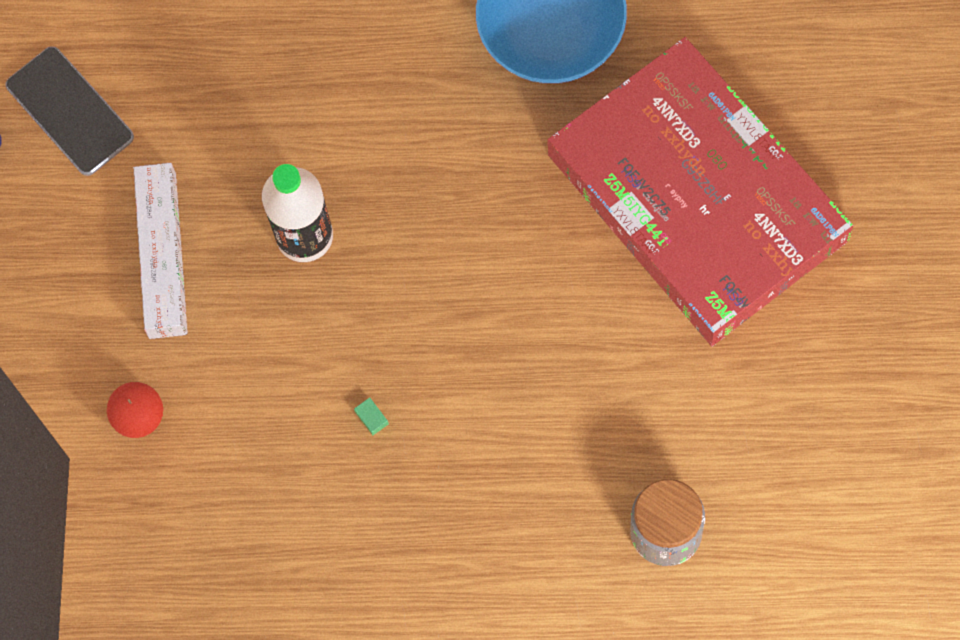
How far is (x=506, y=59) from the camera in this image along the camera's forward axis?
3.024 meters

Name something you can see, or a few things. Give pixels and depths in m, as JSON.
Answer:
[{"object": "block", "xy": [371, 416], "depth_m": 2.911}, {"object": "bottle", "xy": [297, 213], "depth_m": 2.854}]

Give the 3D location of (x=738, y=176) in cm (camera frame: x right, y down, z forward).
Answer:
(29.3, -16.3, 293.9)

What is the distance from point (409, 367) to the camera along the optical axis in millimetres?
2943

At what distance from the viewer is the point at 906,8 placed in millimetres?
3052

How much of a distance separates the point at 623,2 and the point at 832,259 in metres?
0.384

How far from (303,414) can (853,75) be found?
2.475 feet

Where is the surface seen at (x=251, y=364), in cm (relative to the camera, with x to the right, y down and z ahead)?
(-26.0, 5.1, 295.2)

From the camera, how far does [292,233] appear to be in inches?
113.93

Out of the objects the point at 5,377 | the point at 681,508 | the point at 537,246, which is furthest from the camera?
the point at 537,246

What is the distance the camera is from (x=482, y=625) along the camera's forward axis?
2.849 meters

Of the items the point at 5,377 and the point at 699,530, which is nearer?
the point at 5,377

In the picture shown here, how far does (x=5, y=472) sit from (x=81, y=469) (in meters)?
0.450

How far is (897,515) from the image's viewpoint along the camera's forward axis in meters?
2.868

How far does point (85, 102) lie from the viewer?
305.0 cm

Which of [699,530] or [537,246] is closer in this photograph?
[699,530]

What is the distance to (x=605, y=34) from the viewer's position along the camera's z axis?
303.5cm

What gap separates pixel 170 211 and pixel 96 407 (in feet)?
0.787
